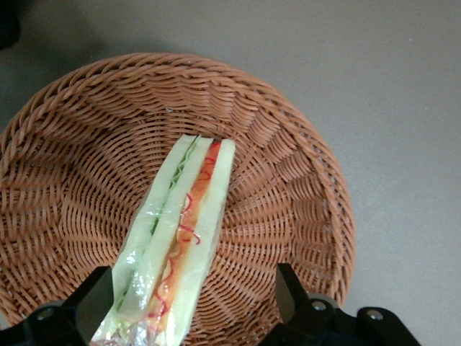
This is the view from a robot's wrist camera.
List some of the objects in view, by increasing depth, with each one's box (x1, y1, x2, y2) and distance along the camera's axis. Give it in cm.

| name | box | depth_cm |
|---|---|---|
| wrapped sandwich | [92, 136, 235, 346] | 16.3 |
| brown wicker basket | [0, 53, 354, 345] | 24.7 |

